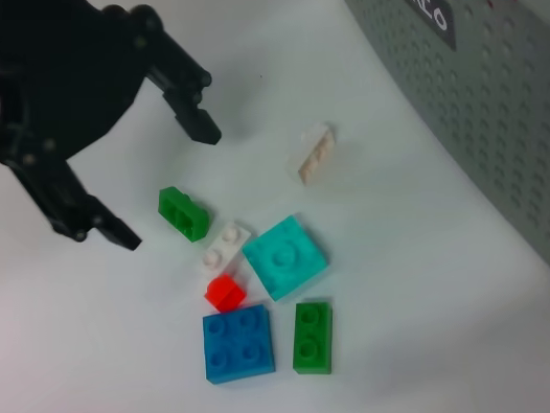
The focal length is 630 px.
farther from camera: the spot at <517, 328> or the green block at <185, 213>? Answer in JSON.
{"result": "green block at <185, 213>"}
